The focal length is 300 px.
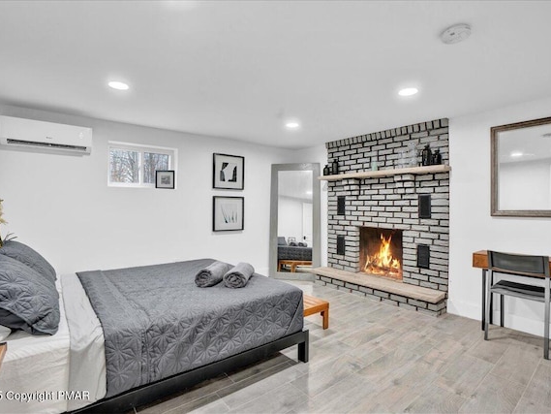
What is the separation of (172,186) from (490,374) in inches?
159

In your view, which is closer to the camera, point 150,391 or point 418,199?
point 150,391

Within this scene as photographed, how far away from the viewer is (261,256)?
5.41 m

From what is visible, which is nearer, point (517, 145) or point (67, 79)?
point (67, 79)

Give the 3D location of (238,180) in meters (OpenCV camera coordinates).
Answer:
(-0.61, -0.44, 5.02)

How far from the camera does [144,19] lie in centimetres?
175

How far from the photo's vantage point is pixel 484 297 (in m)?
3.10

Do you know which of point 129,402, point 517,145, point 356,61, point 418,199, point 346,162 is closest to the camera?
point 129,402

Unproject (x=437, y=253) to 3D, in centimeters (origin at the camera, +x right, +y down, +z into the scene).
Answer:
(204, 58, 380)

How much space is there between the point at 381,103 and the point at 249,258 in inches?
129

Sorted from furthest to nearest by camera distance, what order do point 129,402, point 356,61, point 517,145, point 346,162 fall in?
point 346,162, point 517,145, point 356,61, point 129,402

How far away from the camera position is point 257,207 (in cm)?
531

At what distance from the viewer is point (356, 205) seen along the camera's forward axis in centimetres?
472

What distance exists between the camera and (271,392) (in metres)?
2.10

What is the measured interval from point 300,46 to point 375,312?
3.05m

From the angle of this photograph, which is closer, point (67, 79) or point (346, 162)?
point (67, 79)

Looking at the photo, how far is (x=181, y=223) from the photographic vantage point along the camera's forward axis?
4436mm

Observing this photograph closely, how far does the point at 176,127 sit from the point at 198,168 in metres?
0.70

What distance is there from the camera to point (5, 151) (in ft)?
10.5

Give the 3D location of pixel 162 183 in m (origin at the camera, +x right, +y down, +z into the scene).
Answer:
(-1.60, -0.33, 4.26)

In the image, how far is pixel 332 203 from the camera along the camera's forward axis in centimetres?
510

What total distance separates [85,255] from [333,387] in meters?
3.18

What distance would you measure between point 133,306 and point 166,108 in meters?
2.17
